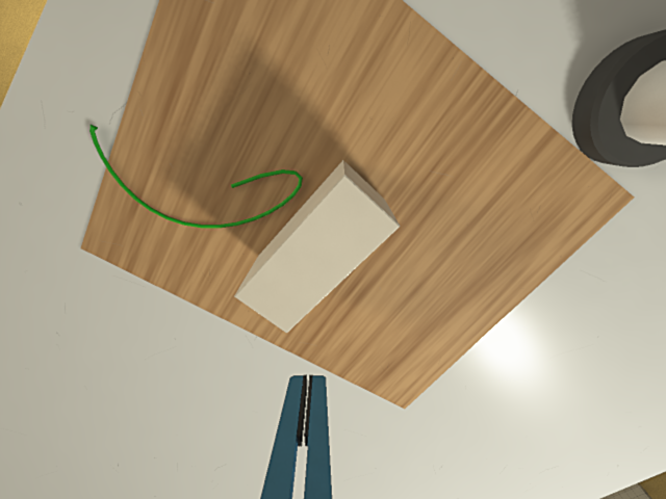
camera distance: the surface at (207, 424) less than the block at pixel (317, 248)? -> no
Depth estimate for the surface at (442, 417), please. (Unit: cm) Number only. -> 37
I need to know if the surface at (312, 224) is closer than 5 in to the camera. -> no
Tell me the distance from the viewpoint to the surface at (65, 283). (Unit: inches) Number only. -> 12
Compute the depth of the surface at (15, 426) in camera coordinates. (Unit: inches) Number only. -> 15
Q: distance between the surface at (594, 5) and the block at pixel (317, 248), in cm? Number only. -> 25
